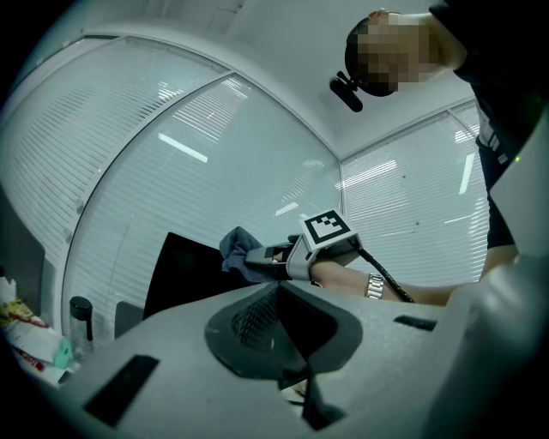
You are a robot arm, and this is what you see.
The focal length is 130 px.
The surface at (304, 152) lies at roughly 0.889 metres from the camera.
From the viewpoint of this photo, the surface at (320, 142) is 1.113 metres away.
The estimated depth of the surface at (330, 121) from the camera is 1.518 metres.
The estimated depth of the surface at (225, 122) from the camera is 0.538 metres.
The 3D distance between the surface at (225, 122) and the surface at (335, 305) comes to 0.774 metres.
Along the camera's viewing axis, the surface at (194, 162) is 0.423 metres out.
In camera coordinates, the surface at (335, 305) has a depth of 0.060 metres.
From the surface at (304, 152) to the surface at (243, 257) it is 0.911 metres.
